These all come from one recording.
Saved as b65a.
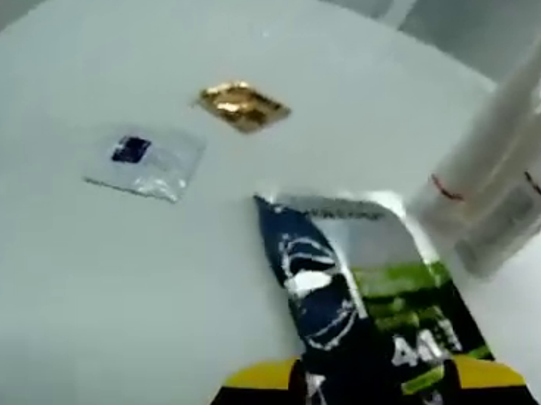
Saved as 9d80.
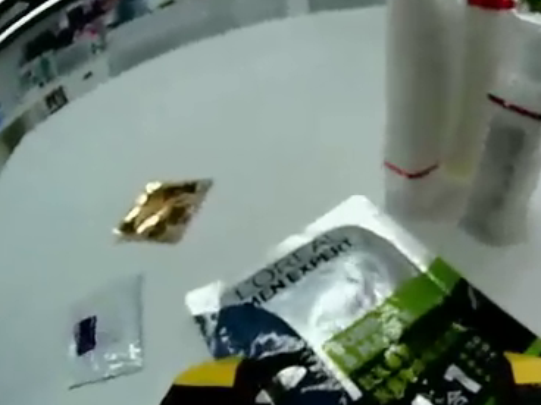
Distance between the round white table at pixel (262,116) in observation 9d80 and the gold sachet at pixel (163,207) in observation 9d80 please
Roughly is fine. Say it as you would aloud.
fourteen centimetres
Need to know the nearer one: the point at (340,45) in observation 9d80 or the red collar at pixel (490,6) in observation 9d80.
the red collar at pixel (490,6) in observation 9d80
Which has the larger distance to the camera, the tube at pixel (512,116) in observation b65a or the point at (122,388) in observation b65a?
the tube at pixel (512,116) in observation b65a
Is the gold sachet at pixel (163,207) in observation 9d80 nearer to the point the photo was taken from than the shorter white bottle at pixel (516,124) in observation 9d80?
nope
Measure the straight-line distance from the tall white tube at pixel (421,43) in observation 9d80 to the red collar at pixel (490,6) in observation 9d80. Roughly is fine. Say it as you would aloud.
five centimetres
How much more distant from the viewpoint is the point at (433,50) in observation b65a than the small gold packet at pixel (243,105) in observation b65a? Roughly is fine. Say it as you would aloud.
seventy-one centimetres
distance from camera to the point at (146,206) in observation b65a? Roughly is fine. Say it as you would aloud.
sixteen centimetres
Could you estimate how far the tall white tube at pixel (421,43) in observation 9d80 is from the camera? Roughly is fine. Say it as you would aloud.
ten centimetres
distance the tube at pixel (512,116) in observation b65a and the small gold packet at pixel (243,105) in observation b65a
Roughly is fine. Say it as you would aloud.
twenty centimetres
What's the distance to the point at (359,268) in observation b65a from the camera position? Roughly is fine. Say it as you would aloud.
sixteen centimetres
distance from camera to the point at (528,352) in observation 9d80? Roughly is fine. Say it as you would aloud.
nine centimetres
